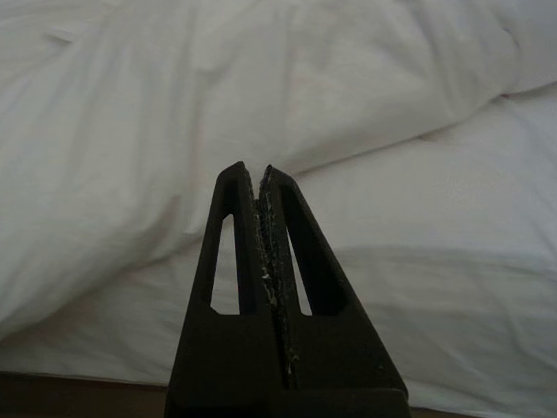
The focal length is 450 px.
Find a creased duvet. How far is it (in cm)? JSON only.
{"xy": [283, 58], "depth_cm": 39.5}
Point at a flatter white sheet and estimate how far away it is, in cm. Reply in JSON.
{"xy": [491, 221], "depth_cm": 41.9}
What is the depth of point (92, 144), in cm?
39.2
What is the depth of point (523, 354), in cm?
43.2
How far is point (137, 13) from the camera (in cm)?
44.2
